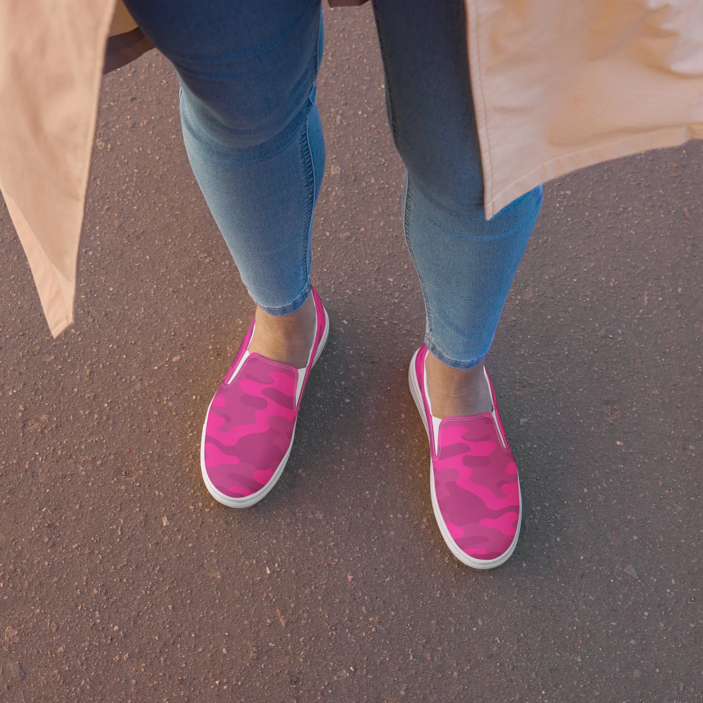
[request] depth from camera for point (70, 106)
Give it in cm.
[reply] 54.7
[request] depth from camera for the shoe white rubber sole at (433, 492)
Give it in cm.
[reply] 93.0
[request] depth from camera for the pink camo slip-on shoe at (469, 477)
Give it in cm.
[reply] 91.5
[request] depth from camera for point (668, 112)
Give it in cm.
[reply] 60.4
